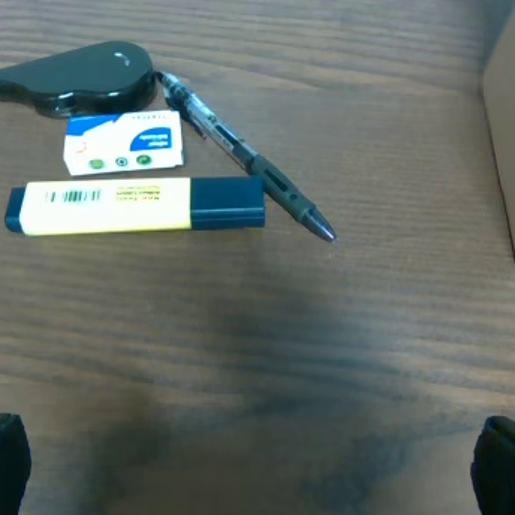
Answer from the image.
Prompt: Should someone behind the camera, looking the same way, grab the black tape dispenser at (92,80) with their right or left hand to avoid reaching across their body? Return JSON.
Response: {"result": "left"}

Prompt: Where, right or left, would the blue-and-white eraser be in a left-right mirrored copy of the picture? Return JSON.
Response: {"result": "right"}

